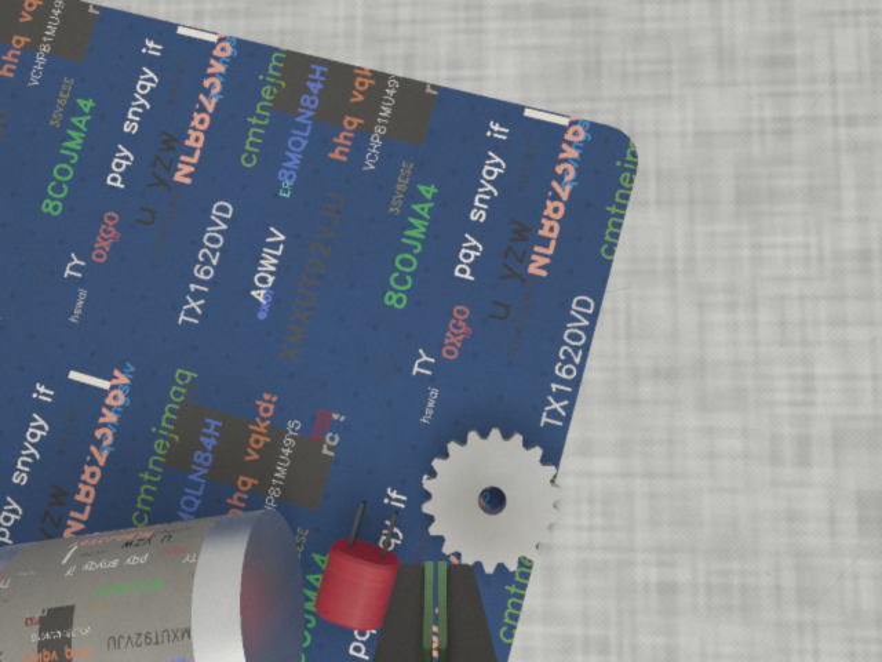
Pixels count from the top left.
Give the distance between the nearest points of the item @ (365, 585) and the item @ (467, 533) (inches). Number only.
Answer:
0.4
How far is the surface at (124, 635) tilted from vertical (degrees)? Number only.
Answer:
80
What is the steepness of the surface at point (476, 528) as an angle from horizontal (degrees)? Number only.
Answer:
0
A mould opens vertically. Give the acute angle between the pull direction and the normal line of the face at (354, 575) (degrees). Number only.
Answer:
0
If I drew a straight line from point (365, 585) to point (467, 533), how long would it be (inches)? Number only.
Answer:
1.6
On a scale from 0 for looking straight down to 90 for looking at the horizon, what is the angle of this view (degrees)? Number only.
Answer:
7
